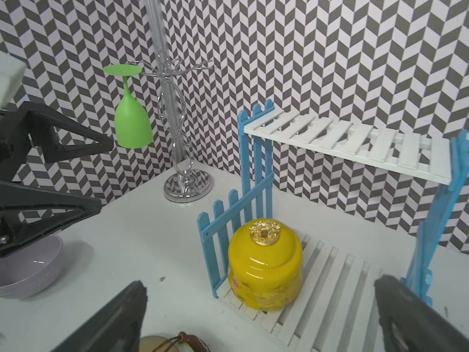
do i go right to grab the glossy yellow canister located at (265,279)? yes
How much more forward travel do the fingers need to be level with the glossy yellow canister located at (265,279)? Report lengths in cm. 17.1 cm
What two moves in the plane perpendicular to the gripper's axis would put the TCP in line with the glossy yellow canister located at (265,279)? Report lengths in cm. 2.5 cm to the right; 22.5 cm down
